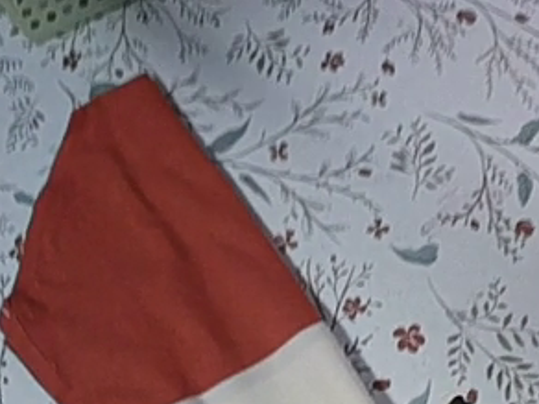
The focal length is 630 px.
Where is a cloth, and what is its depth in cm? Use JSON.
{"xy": [155, 310], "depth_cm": 36.0}
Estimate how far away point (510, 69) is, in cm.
38.0
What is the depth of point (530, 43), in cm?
38.6
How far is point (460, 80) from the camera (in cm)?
38.8
